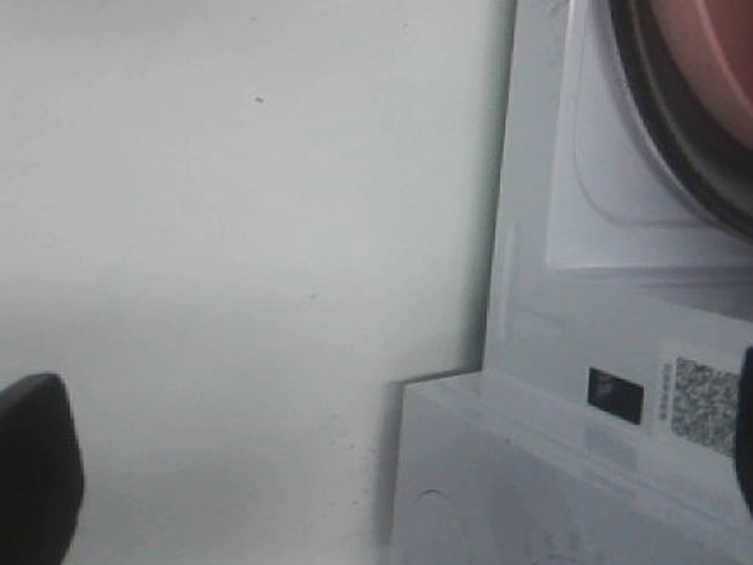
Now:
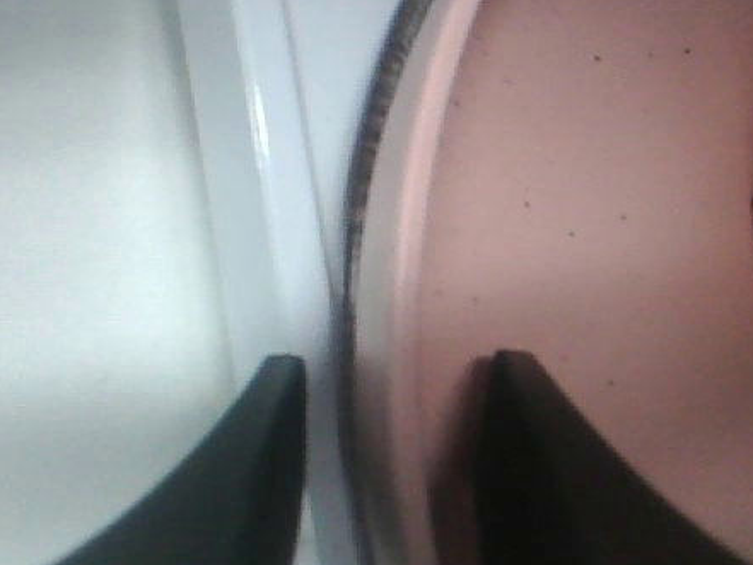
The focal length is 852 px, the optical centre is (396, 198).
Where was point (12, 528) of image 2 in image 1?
out of view
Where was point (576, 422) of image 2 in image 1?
on the gripper
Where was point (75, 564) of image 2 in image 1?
on the gripper
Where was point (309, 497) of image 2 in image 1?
on the gripper
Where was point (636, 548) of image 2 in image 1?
on the gripper
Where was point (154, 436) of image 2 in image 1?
out of view
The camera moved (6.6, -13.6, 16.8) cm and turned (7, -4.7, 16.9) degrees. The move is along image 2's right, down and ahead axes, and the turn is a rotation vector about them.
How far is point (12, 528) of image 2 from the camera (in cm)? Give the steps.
Same point in image 1: out of view, so can't triangulate
Depth by eye ≈ 14.0 cm
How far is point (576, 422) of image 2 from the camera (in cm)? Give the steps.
Same point in image 1: it moves with the camera, so can't triangulate
Depth by eye ≈ 9.6 cm
